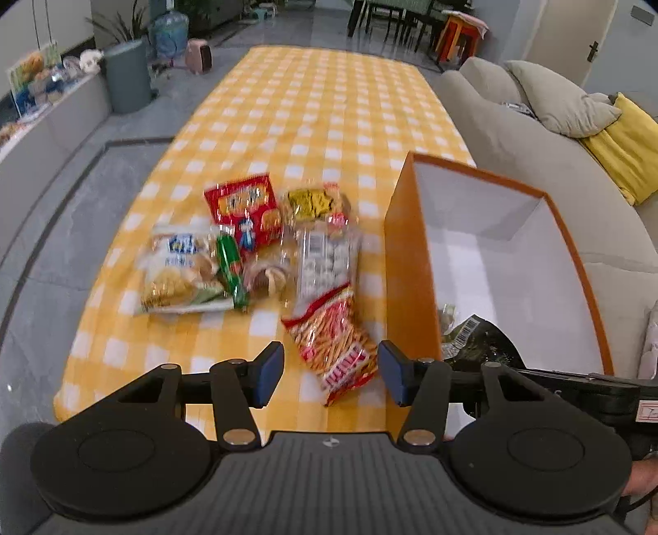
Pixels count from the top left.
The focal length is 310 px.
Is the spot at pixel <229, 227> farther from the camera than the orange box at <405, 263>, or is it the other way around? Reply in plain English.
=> Of the spot at pixel <229, 227> and the orange box at <405, 263>, the one sitting further away is the spot at pixel <229, 227>.
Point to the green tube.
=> <230, 268>
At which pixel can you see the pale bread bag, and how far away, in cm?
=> <180, 270>, 28 cm
